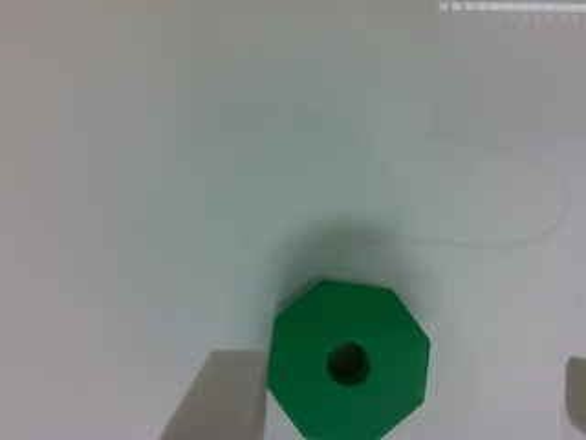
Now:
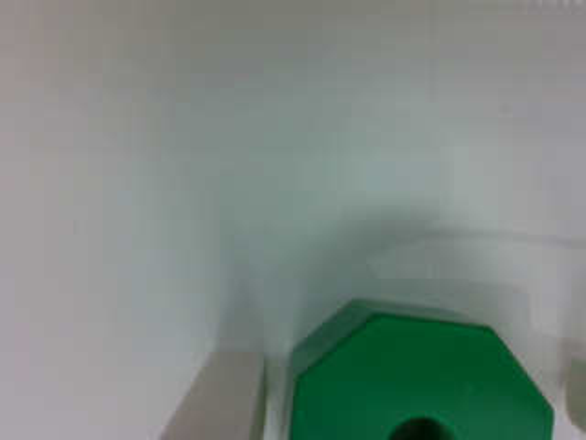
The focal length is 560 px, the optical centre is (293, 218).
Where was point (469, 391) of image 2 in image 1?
[377, 326]
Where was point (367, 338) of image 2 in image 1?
[316, 294]
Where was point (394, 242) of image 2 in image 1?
[342, 239]
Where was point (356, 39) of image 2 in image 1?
[319, 108]
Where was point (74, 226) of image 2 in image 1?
[138, 226]
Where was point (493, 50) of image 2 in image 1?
[408, 115]
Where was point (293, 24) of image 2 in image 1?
[279, 98]
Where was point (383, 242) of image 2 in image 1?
[335, 239]
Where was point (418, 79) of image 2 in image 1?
[359, 134]
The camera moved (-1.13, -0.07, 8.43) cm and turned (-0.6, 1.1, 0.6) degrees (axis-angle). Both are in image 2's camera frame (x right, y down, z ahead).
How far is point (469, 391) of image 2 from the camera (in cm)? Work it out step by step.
Same point in image 1: (377, 326)
Lens distortion: small
With the camera's turn undone = (377, 326) rotated by (0.6, -1.1, -0.6) degrees = (367, 319)
Shift in x = 367 - 469 = -102 px
Pixels from centre = 367 - 293 = 74 px
Depth = (focal length * move right - pixels from centre * move ahead) / shift = (560 * (-1.13) - 74 * 8.43) / (-102) = (-632.8 - 623.82) / (-102) = -1256.62 / (-102) = 12.3 cm
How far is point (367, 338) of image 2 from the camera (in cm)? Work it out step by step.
Same point in image 1: (316, 294)
Lens distortion: small
With the camera's turn undone = (316, 294) rotated by (0.6, -1.1, -0.6) degrees = (306, 288)
Shift in x = 306 - 367 = -61 px
Pixels from centre = 306 - 293 = 13 px
Depth = (focal length * move right - pixels from centre * move ahead) / shift = (560 * (-1.13) - 13 * 8.43) / (-61) = (-632.8 - 109.59) / (-61) = -742.39 / (-61) = 12.2 cm
